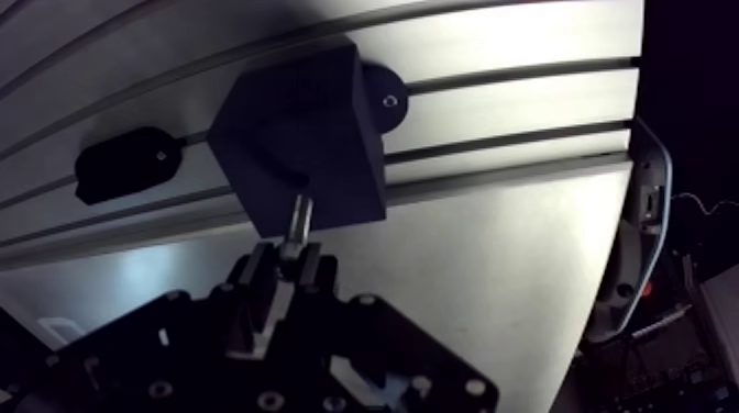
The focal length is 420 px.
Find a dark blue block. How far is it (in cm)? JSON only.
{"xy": [294, 136], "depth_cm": 19.2}
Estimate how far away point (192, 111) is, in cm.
25.9
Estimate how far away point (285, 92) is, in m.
0.203
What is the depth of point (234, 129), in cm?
19.1
